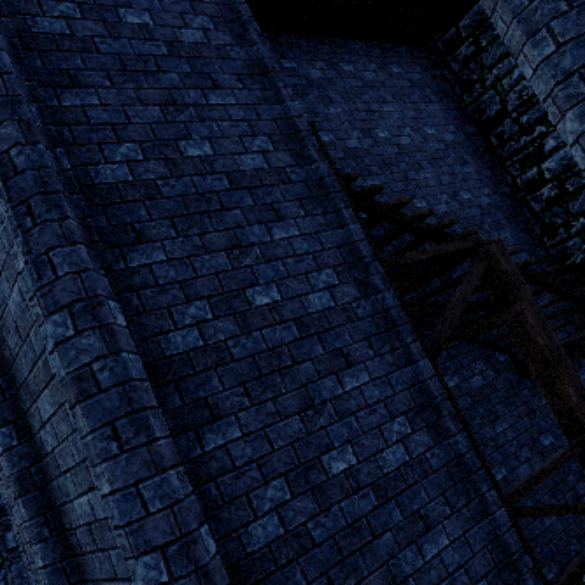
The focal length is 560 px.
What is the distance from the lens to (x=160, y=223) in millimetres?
4524

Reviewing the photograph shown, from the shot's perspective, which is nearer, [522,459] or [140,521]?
[140,521]

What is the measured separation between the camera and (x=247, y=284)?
4786 millimetres

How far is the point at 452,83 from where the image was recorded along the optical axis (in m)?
13.4

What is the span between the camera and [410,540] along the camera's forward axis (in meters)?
4.62

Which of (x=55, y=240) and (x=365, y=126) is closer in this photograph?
(x=55, y=240)

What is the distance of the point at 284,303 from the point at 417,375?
5.05ft

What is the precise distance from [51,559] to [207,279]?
249 centimetres

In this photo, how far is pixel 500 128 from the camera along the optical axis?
12847 millimetres

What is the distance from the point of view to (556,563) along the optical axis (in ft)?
28.3

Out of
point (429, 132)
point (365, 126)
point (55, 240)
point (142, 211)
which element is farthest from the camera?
point (429, 132)

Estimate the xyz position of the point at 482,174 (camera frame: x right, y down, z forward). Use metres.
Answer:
(3.74, -2.35, 12.42)

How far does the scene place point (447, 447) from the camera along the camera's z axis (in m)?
5.34

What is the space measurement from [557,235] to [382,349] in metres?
8.42

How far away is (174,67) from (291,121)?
4.39 feet

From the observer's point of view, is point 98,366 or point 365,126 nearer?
point 98,366

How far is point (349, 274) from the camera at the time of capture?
18.4ft

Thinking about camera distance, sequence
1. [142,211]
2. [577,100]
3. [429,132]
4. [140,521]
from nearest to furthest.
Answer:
[140,521] → [577,100] → [142,211] → [429,132]

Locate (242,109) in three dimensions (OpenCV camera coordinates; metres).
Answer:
(-0.54, -1.80, 5.74)

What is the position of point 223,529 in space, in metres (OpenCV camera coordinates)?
(-0.48, 1.63, 3.70)

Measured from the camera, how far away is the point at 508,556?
5.18 metres

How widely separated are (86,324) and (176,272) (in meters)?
1.30

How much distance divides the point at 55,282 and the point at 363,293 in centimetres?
315
